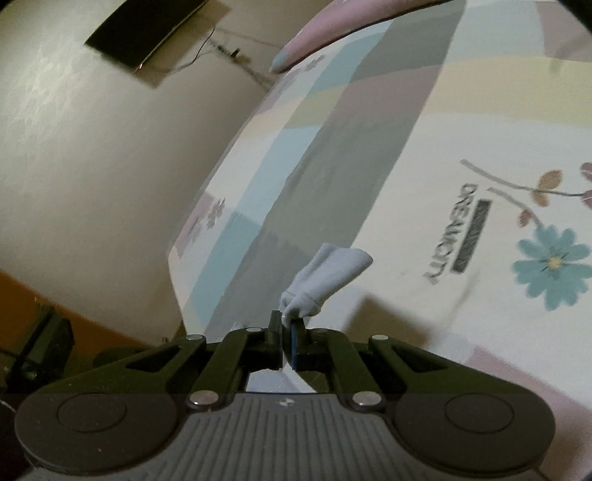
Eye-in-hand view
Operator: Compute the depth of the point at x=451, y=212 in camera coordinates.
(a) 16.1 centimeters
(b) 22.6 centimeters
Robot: (b) 22.6 centimeters
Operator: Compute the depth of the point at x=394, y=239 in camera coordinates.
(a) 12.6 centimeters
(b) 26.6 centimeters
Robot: (b) 26.6 centimeters
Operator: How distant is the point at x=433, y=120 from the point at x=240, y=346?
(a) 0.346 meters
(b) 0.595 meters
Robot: (a) 0.346 meters
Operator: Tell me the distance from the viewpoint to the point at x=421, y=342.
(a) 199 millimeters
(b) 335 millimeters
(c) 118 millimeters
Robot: (a) 199 millimeters
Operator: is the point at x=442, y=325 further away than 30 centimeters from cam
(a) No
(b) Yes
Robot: (a) No
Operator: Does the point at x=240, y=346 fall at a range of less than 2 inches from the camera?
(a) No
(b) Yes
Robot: (a) No
